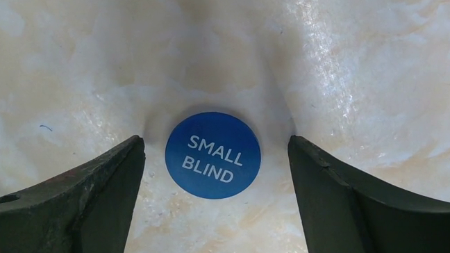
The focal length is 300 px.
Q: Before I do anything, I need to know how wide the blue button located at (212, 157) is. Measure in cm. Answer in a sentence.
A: The blue button located at (212, 157) is roughly 4.8 cm across.
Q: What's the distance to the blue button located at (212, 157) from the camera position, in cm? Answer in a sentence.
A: Judging by eye, the blue button located at (212, 157) is 15.3 cm from the camera.
